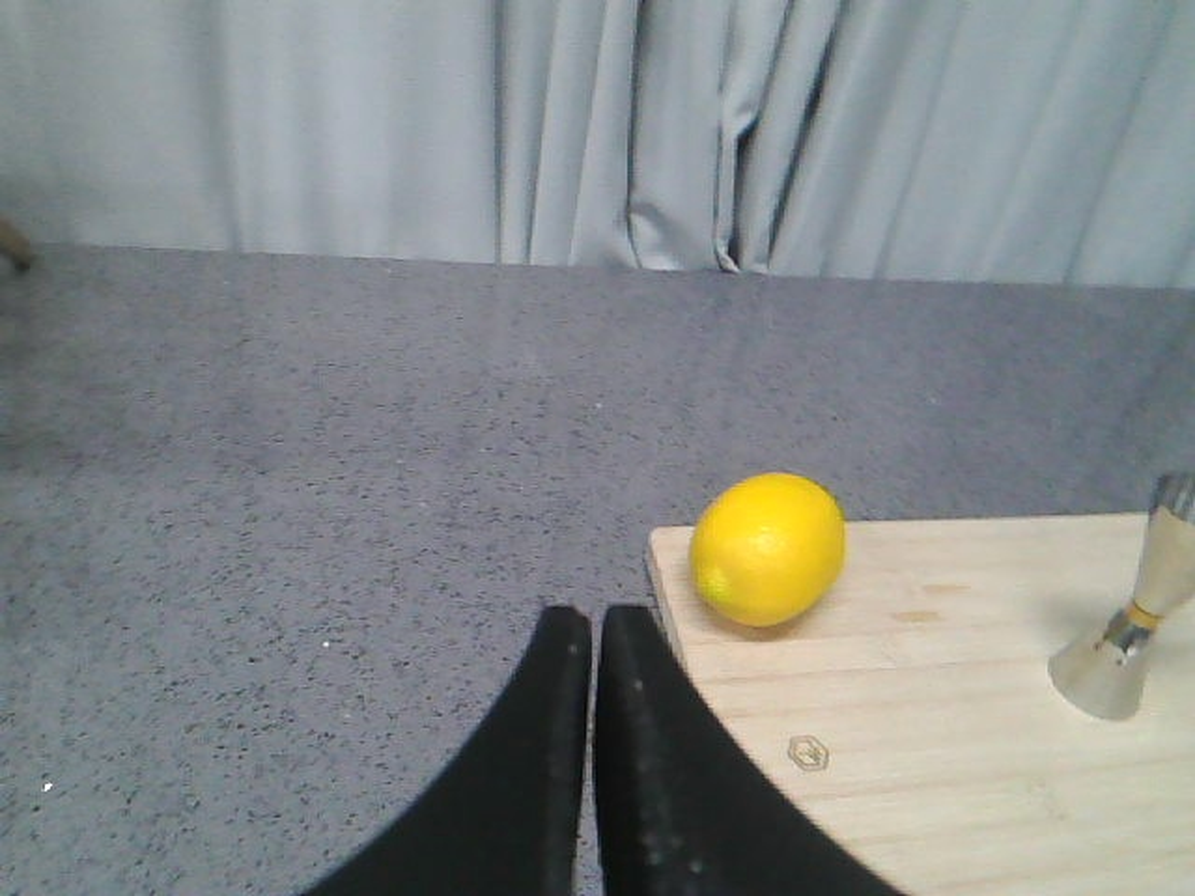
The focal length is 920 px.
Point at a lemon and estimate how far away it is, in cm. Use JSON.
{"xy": [770, 540], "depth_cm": 40.8}
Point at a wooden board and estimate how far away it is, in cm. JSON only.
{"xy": [964, 783], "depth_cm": 38.7}
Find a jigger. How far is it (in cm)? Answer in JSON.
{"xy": [1096, 671], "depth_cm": 42.1}
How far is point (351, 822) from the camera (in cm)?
35.9
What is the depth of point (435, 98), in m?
0.652
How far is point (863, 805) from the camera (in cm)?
37.1
